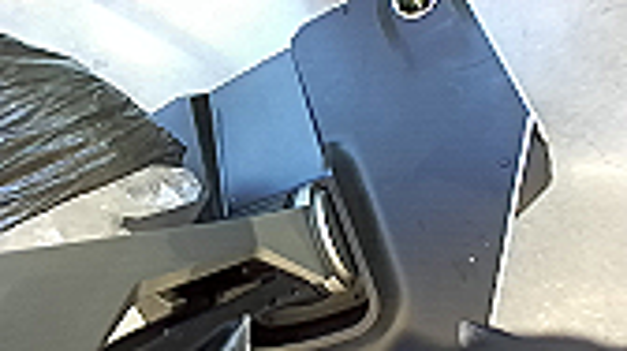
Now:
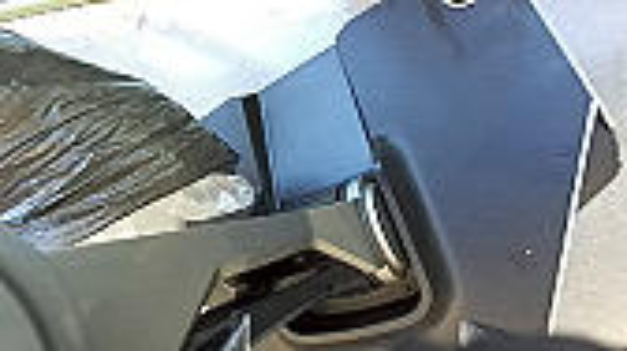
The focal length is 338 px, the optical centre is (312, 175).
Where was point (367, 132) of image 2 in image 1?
[319, 135]
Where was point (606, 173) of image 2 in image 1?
[539, 184]
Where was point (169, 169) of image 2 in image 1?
[101, 159]
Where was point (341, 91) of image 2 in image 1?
[299, 91]
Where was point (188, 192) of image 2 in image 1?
[123, 185]
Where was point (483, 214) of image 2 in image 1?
[428, 222]
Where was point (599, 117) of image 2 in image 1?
[535, 132]
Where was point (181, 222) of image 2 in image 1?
[116, 218]
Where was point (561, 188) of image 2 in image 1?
[501, 199]
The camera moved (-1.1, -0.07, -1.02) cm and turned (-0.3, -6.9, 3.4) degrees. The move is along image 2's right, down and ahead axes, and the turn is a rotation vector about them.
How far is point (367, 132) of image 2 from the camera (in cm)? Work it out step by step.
Match in image 1: (319, 135)
Lens distortion: small
Without the rotation = (319, 135) rotated by (0.3, 6.9, -3.4) degrees = (358, 131)
Shift in x = 358 - 367 = -9 px, too small to triangulate
Depth: about 46.4 cm
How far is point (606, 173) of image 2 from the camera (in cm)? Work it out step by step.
Match in image 1: (539, 184)
Lens distortion: small
Without the rotation = (539, 184) rotated by (0.3, 6.9, -3.4) degrees = (604, 167)
Shift in y = 167 - 173 = -6 px, too small to triangulate
Depth: about 33.7 cm
